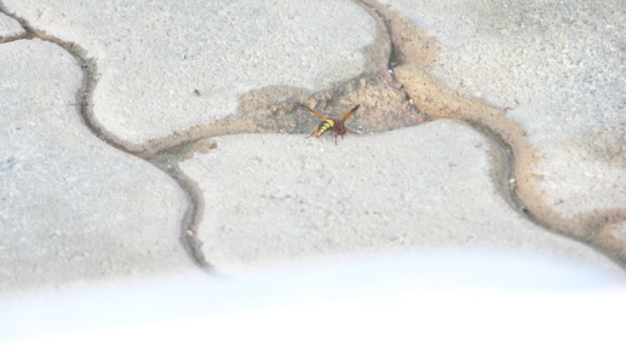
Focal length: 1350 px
Operator: How far from the interlocking paving stone located at (357, 196) is the wasp located at (332, 123)?
Robot: 4.6 centimeters.
Operator: What's the distance to the interlocking paving stone located at (357, 196) from the camera position?
Robot: 55.4 centimeters.
Operator: Looking at this photo, what's the depth of the surface at (259, 241)?
Robot: 53.1 centimeters.
